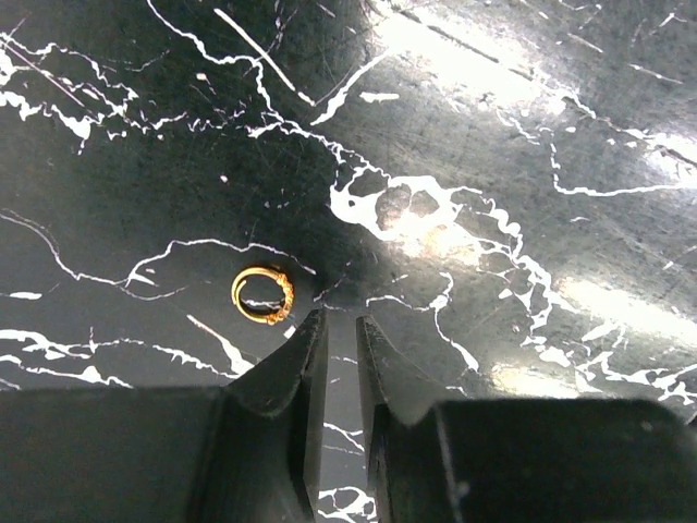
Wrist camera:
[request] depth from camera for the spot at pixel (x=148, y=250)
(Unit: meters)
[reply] 0.14m
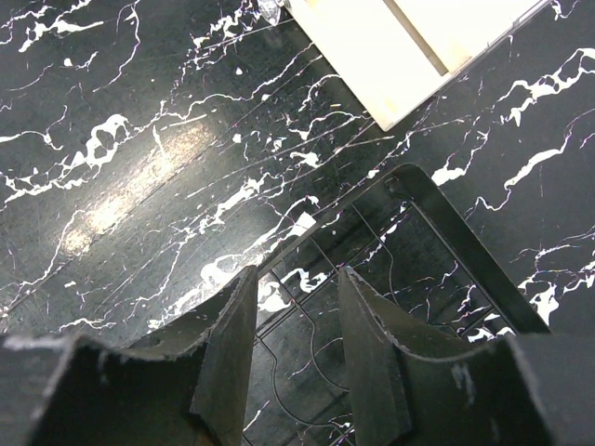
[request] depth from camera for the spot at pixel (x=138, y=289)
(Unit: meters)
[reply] 0.27m
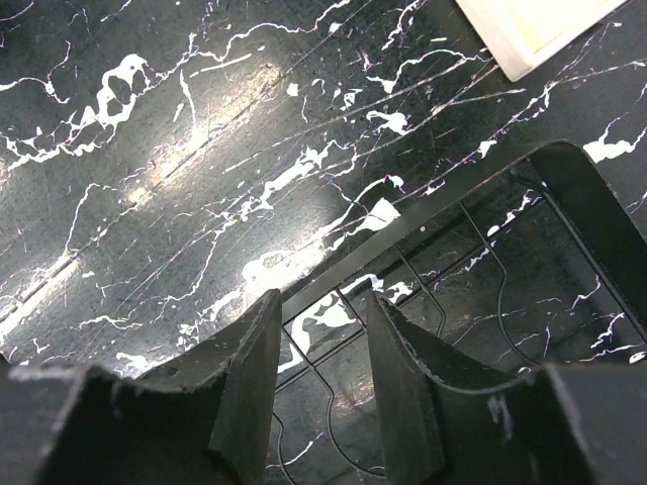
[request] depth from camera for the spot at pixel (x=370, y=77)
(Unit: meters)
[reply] 0.20m
